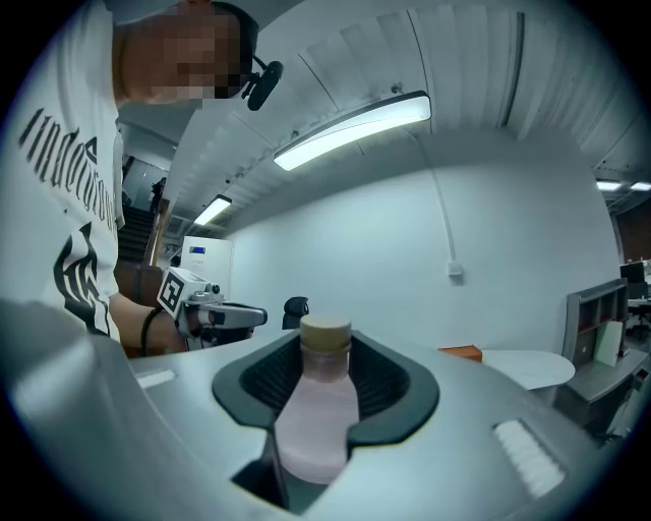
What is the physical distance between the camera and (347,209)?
1.452 m

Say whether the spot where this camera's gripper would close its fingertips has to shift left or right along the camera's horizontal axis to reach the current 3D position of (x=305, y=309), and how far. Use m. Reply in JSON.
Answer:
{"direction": "left", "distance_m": 0.175}

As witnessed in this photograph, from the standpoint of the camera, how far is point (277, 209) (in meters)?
2.035

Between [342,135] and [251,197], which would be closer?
[342,135]

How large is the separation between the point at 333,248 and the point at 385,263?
0.507 meters

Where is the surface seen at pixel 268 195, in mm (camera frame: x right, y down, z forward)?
(-935, -973, 2237)

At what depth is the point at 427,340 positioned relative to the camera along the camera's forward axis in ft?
3.039

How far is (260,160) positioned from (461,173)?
197.5 centimetres

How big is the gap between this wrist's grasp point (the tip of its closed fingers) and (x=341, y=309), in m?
1.288

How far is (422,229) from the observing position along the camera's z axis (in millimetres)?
1074

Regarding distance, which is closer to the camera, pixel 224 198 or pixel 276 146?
pixel 276 146

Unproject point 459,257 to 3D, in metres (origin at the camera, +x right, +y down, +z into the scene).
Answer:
(0.943, 0.002, 0.906)

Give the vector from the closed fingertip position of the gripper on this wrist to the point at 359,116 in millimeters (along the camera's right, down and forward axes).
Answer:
(206, -934, 644)

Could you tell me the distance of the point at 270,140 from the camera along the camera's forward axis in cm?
127.8

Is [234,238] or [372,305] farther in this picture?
[234,238]

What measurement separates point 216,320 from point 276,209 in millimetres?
2078

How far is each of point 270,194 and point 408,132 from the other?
1988mm

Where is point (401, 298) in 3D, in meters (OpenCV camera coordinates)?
(0.559, 0.311, 1.083)

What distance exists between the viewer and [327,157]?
61.45 inches

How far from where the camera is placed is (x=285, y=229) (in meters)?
1.871

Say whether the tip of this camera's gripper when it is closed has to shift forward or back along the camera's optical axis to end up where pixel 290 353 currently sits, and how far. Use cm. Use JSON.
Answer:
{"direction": "back", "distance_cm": 2.4}

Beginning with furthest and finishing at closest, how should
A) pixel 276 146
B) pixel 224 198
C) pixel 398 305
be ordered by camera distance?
pixel 224 198, pixel 276 146, pixel 398 305

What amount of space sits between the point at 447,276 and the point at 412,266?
0.264m

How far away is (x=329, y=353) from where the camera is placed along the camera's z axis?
8.4 cm

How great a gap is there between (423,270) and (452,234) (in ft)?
1.137

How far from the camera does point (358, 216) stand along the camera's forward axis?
4.529 ft

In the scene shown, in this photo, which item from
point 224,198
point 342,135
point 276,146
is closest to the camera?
point 342,135
